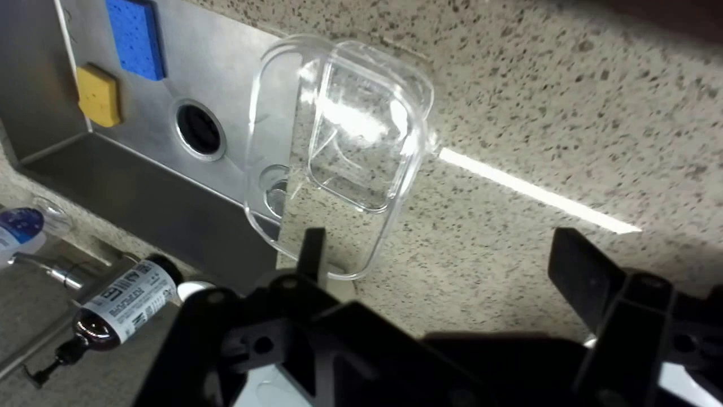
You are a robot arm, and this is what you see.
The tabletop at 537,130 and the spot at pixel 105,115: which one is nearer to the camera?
The tabletop at 537,130.
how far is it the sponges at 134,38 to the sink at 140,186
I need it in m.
Approx. 0.253 metres.
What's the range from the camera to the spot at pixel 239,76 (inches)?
Approx. 23.4 inches.
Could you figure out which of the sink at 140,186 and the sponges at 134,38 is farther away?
The sink.
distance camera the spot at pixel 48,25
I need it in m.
Approx. 0.673 metres.
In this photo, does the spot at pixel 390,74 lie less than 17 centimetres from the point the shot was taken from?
No.
